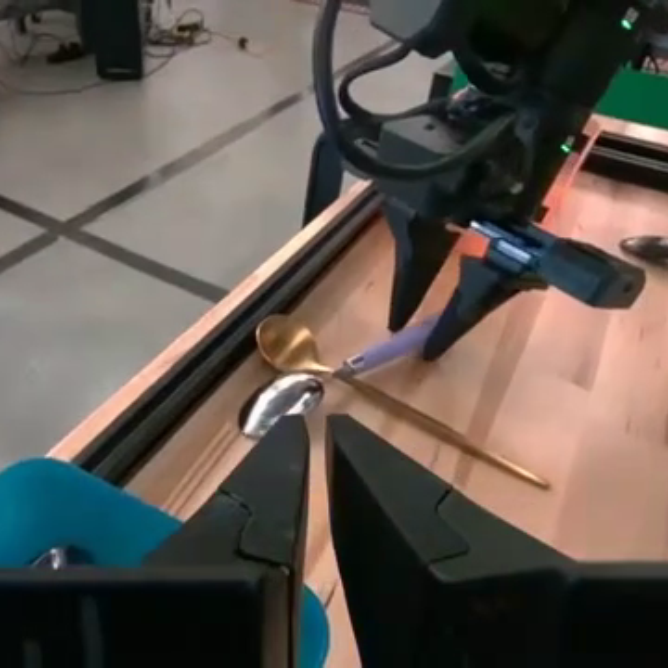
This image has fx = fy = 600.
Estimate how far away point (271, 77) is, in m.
3.541
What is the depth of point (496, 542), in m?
0.061
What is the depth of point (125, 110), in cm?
302.5
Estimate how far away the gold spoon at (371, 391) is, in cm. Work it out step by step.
True size ≈ 17.5 cm
Endpoints: (257, 328), (545, 489)
Size in pixels = √((545 - 257)² + (489 - 328)²) = 330 px
Depth = focal length · true size / size in pixels = 600 · 17.5 / 330 = 31.8 cm
